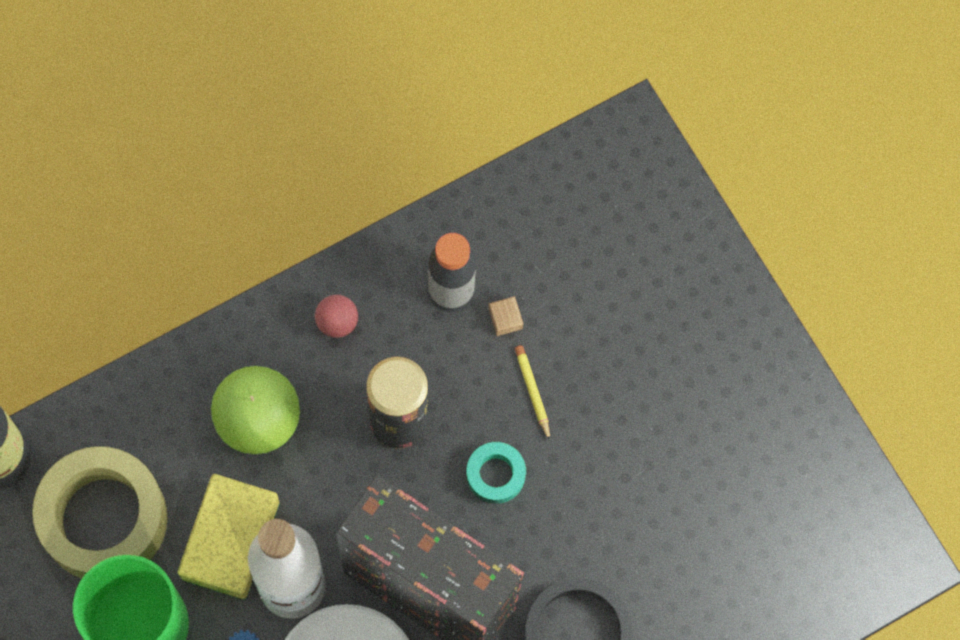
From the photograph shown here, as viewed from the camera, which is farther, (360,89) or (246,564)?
(360,89)

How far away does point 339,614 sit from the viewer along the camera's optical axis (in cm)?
203.9

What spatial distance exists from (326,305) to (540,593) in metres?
0.33

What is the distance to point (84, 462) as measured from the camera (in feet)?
6.72

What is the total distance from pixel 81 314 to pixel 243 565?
85.9 cm

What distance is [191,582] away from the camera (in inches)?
81.05

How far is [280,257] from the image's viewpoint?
2.84 metres

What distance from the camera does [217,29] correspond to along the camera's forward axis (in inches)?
115.24

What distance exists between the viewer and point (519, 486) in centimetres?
208.0

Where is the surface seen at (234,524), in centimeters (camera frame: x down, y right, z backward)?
(18.4, -22.1, -204.6)

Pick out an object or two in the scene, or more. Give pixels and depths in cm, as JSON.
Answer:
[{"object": "can", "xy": [397, 402], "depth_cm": 198.2}]

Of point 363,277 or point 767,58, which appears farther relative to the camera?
point 767,58

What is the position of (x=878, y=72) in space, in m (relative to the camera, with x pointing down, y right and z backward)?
(-0.320, 0.515, -2.931)

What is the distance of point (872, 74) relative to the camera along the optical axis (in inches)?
115.37

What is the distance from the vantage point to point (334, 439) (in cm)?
210.8

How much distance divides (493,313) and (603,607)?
292 millimetres

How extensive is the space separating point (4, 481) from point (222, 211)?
2.783 ft

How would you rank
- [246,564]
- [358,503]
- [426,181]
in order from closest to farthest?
[358,503], [246,564], [426,181]
